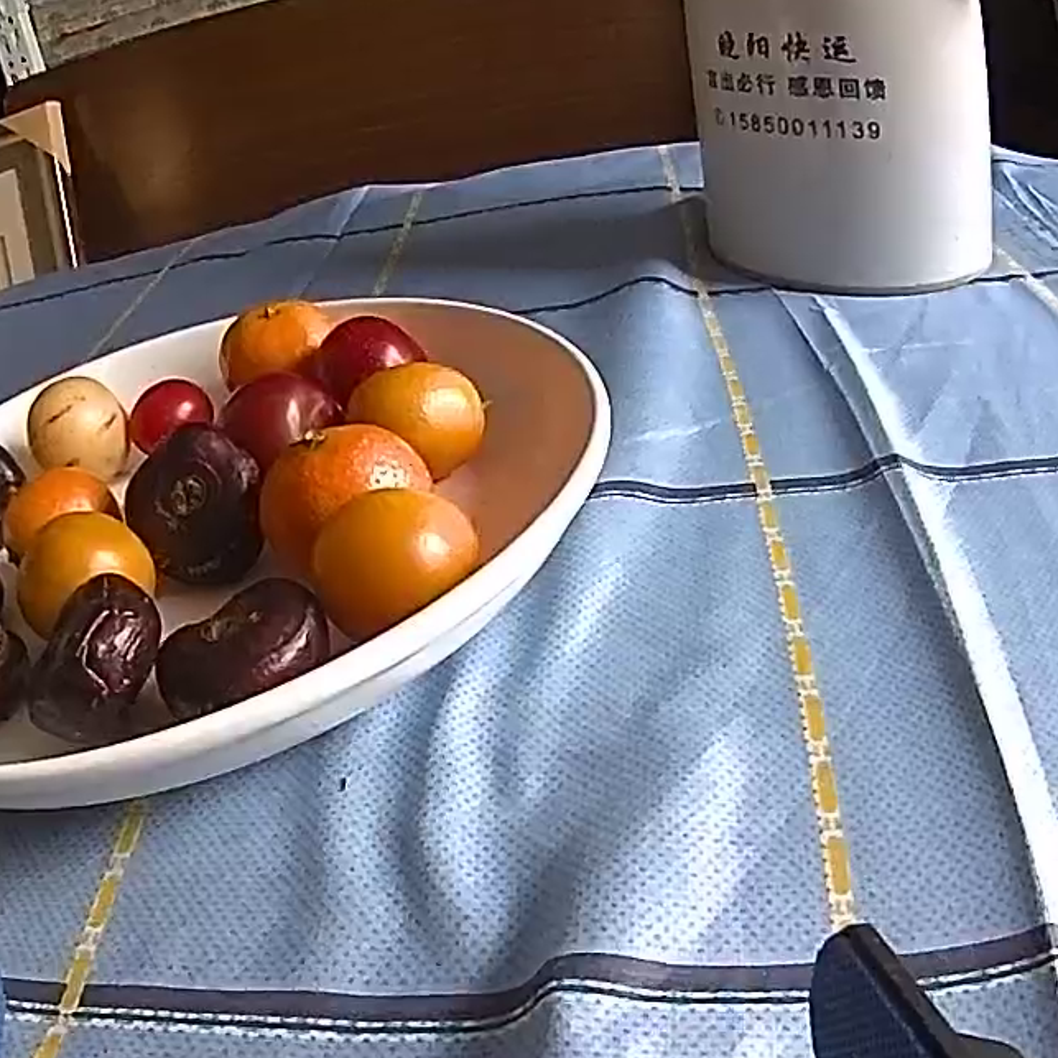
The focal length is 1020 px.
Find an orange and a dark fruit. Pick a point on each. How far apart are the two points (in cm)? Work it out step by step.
Orange: pixel (389, 553), depth: about 22.2 cm
Dark fruit: pixel (270, 627), depth: about 21.8 cm
Difference in the image plane: about 3.0 cm
Depth difference = 22.2 - 21.8 = 0.4 cm
Distance = sqrt(difference in the image plane^2 + depth difference^2) = sqrt(3.0^2 + 0.4^2) = 3.0 cm
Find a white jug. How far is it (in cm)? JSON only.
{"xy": [836, 56], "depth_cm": 32.5}
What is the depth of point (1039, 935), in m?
0.15
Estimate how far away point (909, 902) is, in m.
0.17
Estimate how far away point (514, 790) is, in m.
0.21
